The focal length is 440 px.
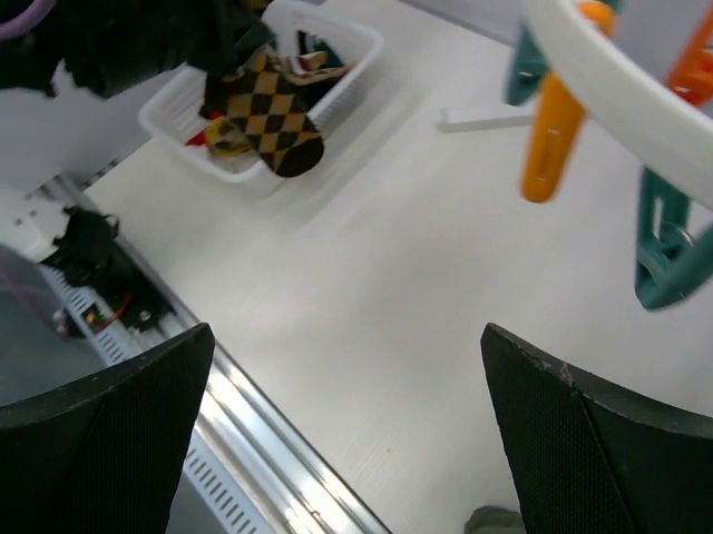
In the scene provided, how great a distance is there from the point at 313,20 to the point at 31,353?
2.291 ft

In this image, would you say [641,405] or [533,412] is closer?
[641,405]

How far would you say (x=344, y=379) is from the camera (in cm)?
55.0

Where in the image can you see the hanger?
(624, 95)

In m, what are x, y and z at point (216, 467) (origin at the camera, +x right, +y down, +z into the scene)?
(-0.169, 0.239, 0.526)

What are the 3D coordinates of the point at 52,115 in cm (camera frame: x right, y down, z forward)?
(-52.2, -26.9, 74.3)

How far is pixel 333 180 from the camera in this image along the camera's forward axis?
697mm

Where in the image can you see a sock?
(273, 117)

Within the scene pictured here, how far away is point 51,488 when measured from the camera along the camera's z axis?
0.069m

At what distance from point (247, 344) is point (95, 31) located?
0.399 m

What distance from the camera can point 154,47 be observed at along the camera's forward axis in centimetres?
33.3

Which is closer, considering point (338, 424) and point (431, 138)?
point (338, 424)

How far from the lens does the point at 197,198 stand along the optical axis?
726mm

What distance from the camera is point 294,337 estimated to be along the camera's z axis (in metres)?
0.587

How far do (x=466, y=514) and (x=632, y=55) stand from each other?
0.703m

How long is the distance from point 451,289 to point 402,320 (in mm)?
78

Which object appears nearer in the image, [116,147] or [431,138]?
[431,138]

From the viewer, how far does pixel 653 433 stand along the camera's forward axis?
6.5 cm

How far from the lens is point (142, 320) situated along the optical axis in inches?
24.62
